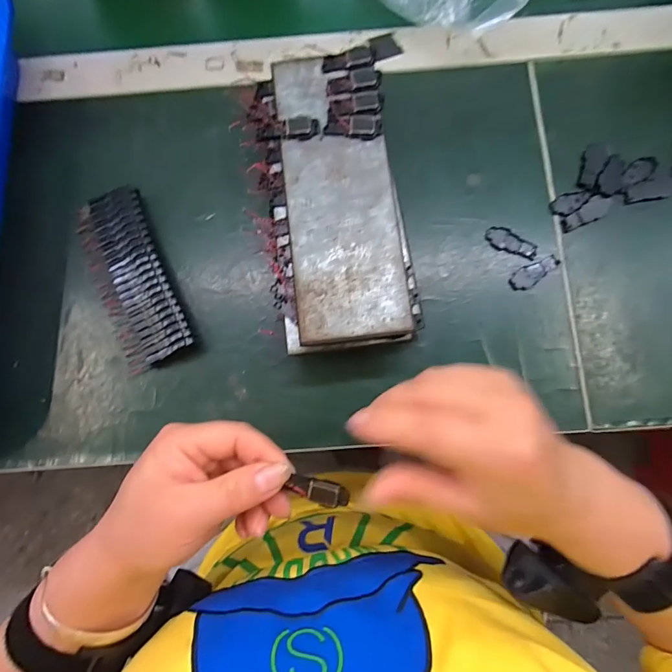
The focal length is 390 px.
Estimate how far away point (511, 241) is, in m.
0.293
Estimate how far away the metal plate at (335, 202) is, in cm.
25.6
